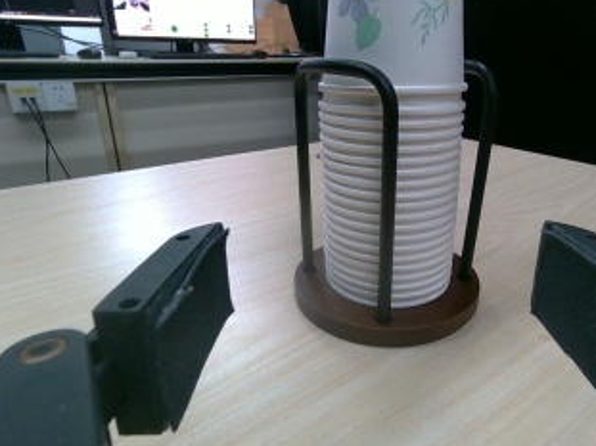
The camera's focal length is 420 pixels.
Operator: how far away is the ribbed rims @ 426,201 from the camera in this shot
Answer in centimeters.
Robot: 19 centimeters
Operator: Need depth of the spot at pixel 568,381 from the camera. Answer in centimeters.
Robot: 17 centimeters
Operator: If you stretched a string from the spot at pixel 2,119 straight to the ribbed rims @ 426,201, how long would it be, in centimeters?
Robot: 146 centimeters
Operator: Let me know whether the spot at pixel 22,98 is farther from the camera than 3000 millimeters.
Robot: no
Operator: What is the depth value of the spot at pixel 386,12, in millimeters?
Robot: 164 millimeters
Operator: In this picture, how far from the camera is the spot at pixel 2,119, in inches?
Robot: 51 inches
